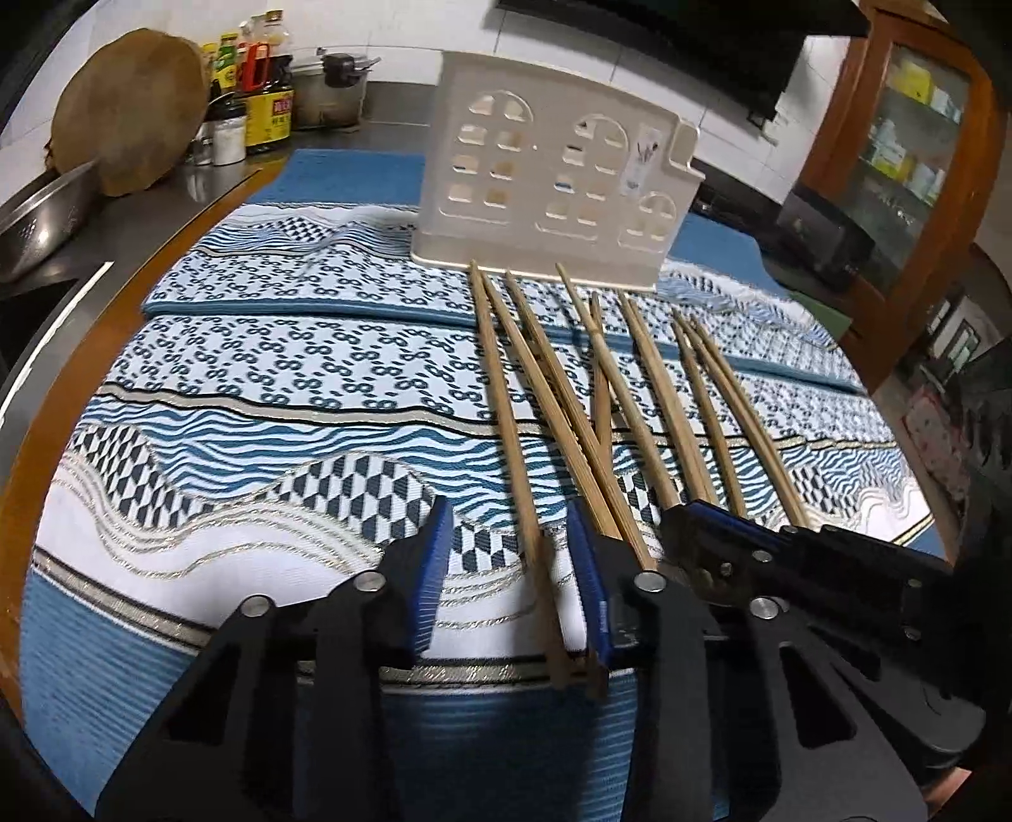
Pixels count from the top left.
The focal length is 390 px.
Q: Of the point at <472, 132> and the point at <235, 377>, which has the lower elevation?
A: The point at <235, 377> is lower.
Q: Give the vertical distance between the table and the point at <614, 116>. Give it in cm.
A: Its height is 12.2 centimeters.
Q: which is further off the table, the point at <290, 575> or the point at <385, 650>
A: The point at <385, 650> is higher.
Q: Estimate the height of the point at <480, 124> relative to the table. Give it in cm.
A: It's 9.7 centimeters up.
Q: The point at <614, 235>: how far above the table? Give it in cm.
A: It's 4.2 centimeters up.
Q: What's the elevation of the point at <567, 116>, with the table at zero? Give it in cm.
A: Its height is 11.3 centimeters.
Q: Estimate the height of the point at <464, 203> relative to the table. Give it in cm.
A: It's 4.5 centimeters up.
